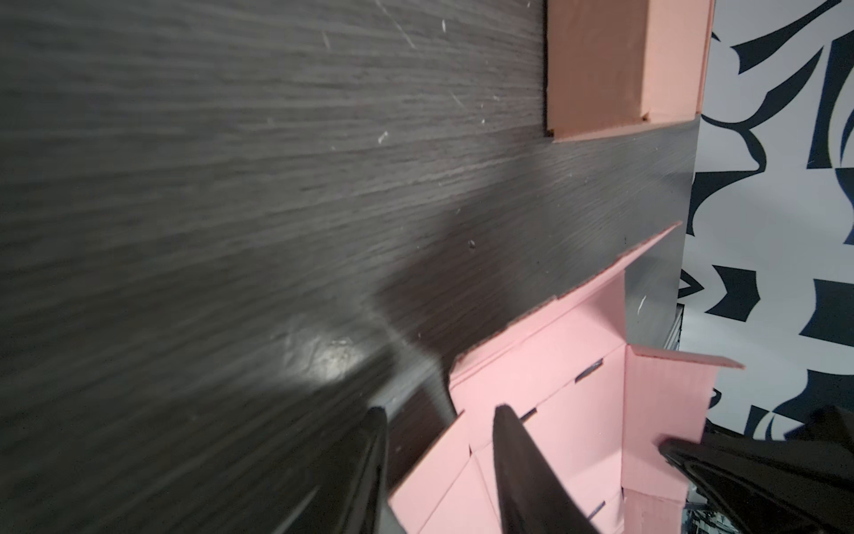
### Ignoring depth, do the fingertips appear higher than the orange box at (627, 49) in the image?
no

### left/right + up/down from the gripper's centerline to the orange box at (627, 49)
0.074 m right, 0.102 m up

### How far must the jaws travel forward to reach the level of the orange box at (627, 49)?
roughly 0.074 m

